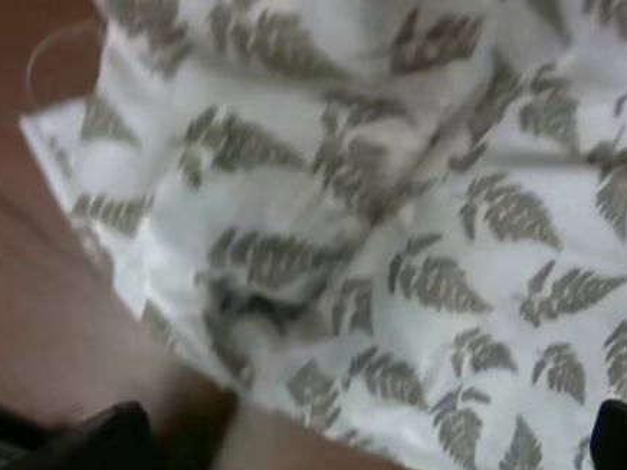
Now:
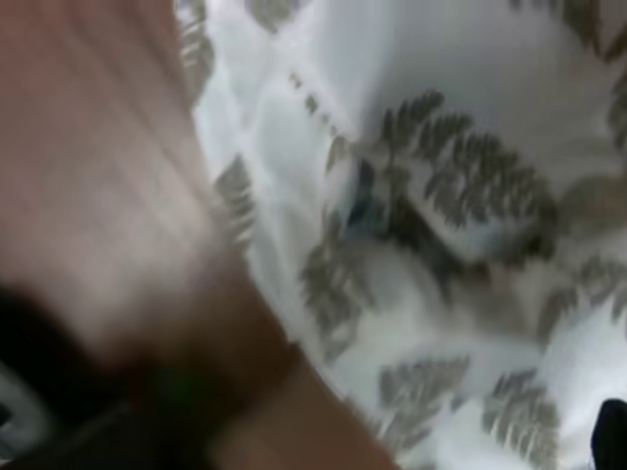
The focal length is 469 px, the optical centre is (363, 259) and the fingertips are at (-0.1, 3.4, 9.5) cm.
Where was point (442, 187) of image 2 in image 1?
[257, 273]
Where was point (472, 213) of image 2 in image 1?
[280, 280]
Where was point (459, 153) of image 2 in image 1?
[257, 251]
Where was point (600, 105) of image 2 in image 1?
[325, 193]
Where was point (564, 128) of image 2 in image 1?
[313, 213]
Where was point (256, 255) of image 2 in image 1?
[182, 347]
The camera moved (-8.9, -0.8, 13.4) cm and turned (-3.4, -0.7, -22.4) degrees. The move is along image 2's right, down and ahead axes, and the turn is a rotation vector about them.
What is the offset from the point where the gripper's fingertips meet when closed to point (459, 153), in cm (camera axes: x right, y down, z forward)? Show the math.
In image 1: (257, 251)
Lens distortion: small
With the camera's turn undone = (257, 251) rotated by (3.4, 0.7, 22.4) degrees = (279, 185)
Parallax in x = 279 - 459 = -180 px
Pixels from centre = 279 - 363 = -84 px
Depth = (focal length · move right - pixels from centre · move ahead) / parallax = (469 · (-8.9) - (-84) · 13.4) / (-180) = (-4174.1 - (-1125.6)) / (-180) = -3048.5 / (-180) = 16.9 cm
Right of the camera = (x - centre x) · depth / focal length = (459 - 363) · 16.9 / 469 = 3.5 cm
Down from the camera = (y - centre y) · depth / focal length = (153 - 259) · 16.9 / 469 = -3.8 cm
Offset = (right, down, depth) - fingertips = (3.5, -3.8, 16.9) - (-0.1, 3.4, 9.5) = (3.6, -7.2, 7.4) cm
Between the fingers? no
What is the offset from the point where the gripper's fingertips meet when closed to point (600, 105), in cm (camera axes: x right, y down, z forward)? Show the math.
In image 1: (325, 193)
Lens distortion: small
With the camera's turn undone = (325, 193) rotated by (3.4, 0.7, 22.4) degrees = (364, 157)
Parallax in x = 364 - 600 = -236 px
Pixels from centre = 364 - 363 = 1 px
Depth = (focal length · move right - pixels from centre · move ahead) / parallax = (469 · (-8.9) - 1 · 13.4) / (-236) = (-4174.1 - 13.4) / (-236) = -4187.5 / (-236) = 17.7 cm
Right of the camera = (x - centre x) · depth / focal length = (600 - 363) · 17.7 / 469 = 8.9 cm
Down from the camera = (y - centre y) · depth / focal length = (105 - 259) · 17.7 / 469 = -5.8 cm
Offset = (right, down, depth) - fingertips = (8.9, -5.8, 17.7) - (-0.1, 3.4, 9.5) = (9.0, -9.2, 8.2) cm
Between the fingers? no
